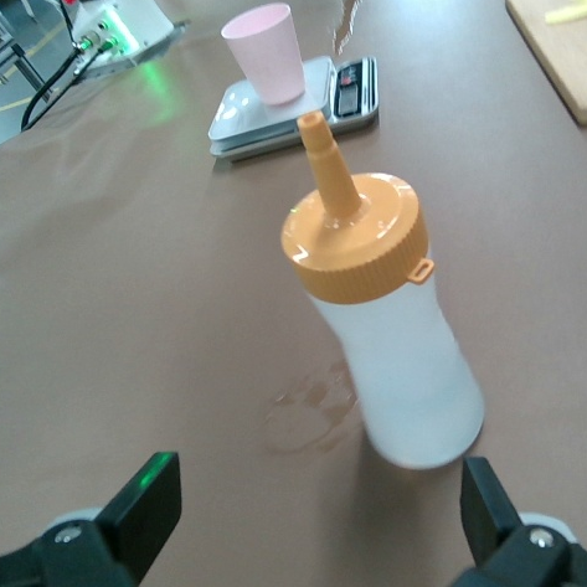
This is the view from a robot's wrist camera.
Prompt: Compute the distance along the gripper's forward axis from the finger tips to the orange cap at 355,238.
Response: Approx. 0.8 centimeters.

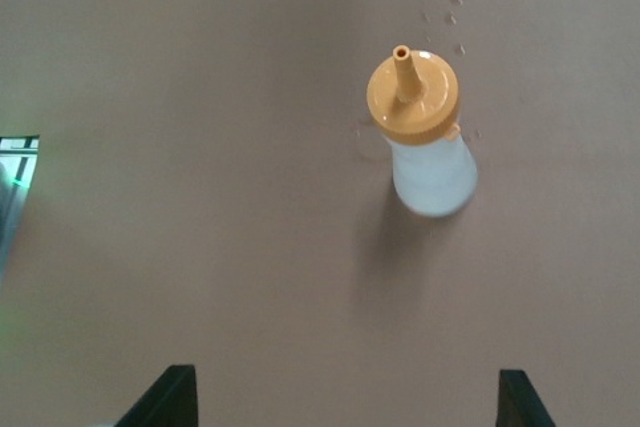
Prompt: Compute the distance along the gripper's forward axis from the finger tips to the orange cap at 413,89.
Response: Approx. 13.2 centimeters.

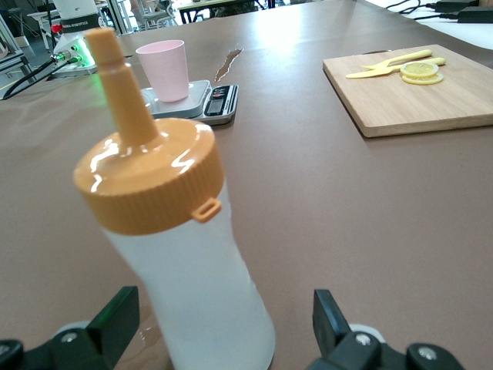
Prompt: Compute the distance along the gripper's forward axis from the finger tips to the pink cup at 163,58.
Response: Approx. 31.6 centimeters.

